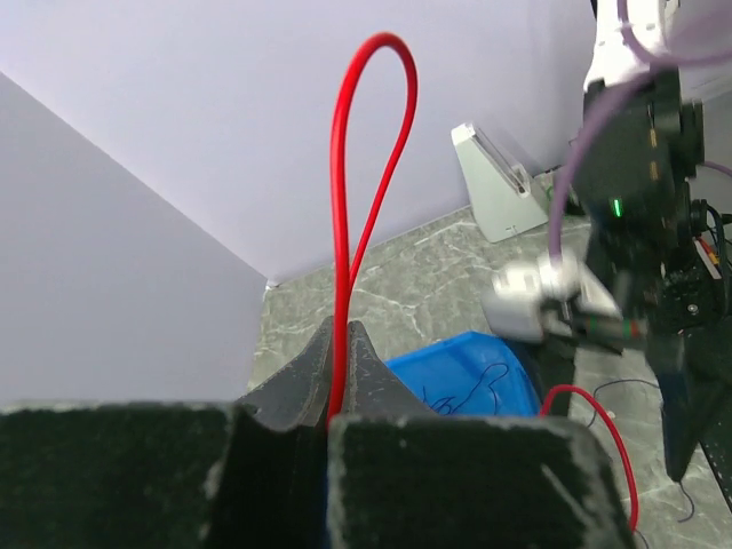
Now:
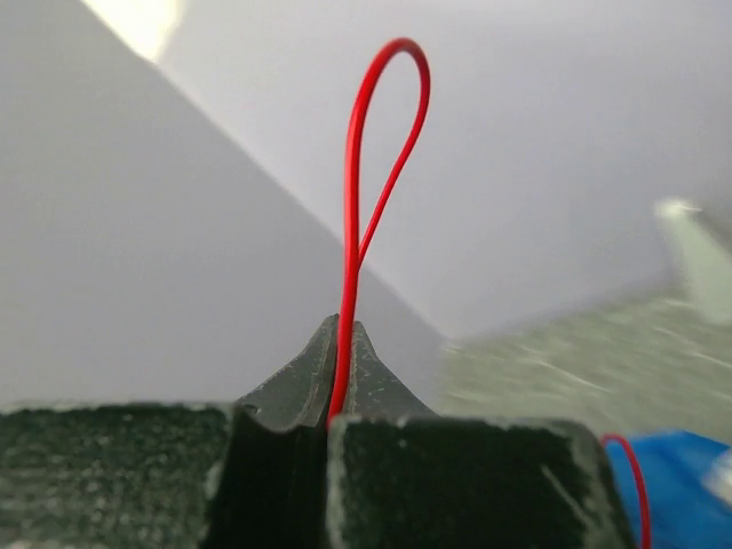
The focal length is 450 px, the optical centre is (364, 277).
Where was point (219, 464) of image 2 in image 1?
on the gripper
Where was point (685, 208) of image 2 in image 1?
[469, 134]
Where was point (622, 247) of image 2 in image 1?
[422, 174]
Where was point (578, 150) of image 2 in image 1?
[379, 75]
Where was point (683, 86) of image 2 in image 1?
[466, 16]
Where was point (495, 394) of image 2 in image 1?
[316, 324]
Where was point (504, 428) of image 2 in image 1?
on the gripper
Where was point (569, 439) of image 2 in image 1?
on the gripper
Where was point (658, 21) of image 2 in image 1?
out of view
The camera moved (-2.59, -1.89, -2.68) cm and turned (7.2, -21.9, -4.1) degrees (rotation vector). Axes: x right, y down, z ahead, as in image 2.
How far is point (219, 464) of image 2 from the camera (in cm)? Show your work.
Match in image 1: it moves with the camera, so can't triangulate
Estimated depth ≈ 3.4 cm
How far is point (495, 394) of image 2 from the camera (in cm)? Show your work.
Match in image 1: (316, 324)
Lens distortion: small
Without the rotation = (316, 324) rotated by (-7.2, 21.9, 4.1) degrees = (487, 388)
Shift in x = 487 − 495 = -8 px, too small to triangulate
Estimated depth ≈ 87.7 cm
